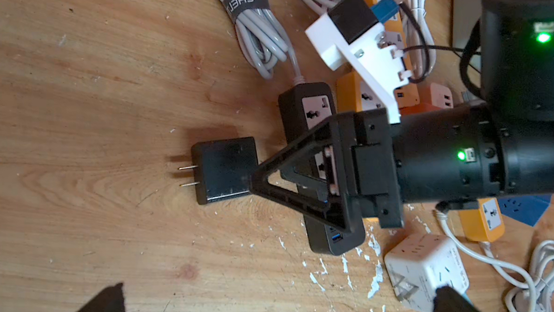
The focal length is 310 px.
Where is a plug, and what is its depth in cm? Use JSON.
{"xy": [224, 160], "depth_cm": 25.9}
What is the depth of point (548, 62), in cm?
14.0
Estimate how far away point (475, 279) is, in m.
0.425
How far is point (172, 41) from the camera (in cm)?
28.3
